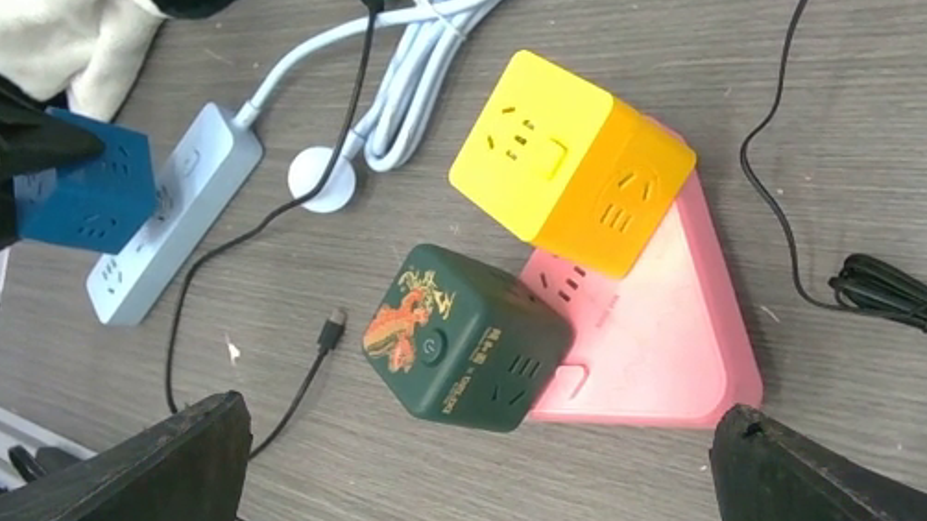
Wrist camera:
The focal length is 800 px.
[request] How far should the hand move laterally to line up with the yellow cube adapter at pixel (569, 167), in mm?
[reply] Roughly 30 millimeters right.
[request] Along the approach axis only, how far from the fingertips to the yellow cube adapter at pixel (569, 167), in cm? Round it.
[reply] Around 14 centimeters to go.
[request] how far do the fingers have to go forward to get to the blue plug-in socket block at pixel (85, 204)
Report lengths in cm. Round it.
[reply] 27 centimeters or so.
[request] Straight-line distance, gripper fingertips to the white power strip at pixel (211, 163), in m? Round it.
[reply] Estimated at 0.41 meters.
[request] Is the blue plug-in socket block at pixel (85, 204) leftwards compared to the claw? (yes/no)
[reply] yes
